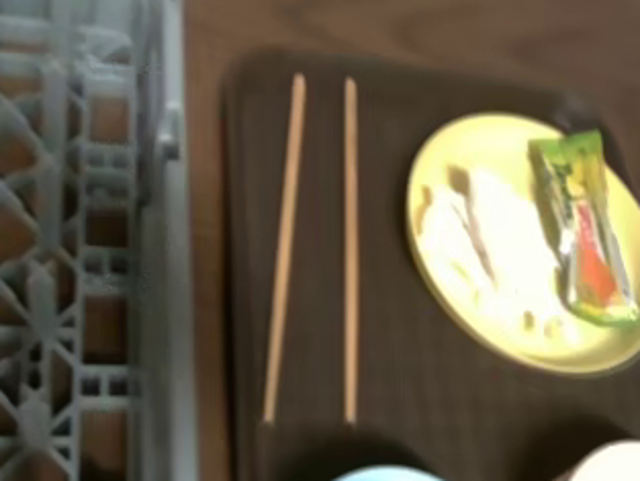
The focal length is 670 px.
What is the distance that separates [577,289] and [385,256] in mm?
125

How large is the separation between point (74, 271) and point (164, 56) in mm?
122

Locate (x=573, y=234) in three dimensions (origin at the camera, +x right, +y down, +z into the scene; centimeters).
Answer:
(16.1, -0.3, 45.8)

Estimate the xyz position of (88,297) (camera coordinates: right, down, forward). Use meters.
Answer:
(-0.125, 0.031, 0.344)

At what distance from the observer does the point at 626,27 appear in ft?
2.014

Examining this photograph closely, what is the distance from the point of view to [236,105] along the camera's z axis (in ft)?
1.428

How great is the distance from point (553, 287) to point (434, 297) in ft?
0.263

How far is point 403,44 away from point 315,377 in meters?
0.271

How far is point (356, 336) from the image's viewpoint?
388 mm

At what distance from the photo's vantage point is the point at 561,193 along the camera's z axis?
0.470 m

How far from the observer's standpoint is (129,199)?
372 millimetres

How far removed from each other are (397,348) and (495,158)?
16.6 cm

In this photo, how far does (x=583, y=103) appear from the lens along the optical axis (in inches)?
21.28

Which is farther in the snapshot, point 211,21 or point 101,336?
point 211,21

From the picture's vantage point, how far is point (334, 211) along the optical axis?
0.424 meters

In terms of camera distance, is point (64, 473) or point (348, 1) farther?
point (348, 1)

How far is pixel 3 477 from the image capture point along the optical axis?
28.7 centimetres

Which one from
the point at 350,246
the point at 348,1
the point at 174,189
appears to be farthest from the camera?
the point at 348,1

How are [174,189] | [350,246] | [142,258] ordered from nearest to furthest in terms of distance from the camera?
[174,189] < [142,258] < [350,246]

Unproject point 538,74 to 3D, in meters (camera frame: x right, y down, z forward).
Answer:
(0.164, -0.125, 0.549)

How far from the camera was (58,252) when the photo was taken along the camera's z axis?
0.342 m

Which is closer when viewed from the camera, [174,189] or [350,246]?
[174,189]

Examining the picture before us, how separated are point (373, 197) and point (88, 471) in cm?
24.3
